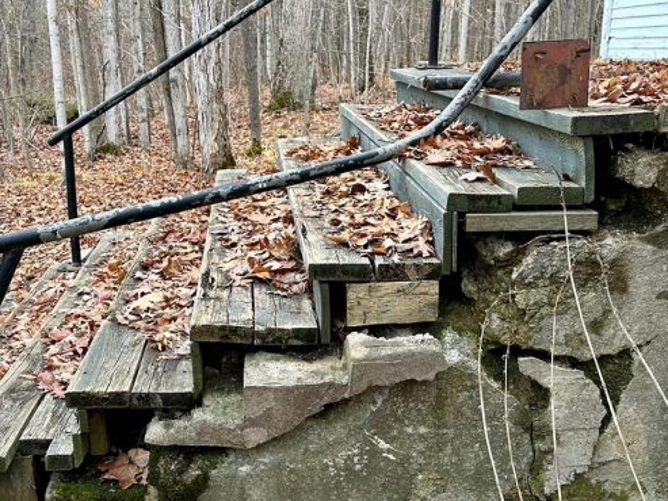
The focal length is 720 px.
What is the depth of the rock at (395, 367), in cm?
262.3
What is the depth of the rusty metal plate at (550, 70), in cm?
279.7
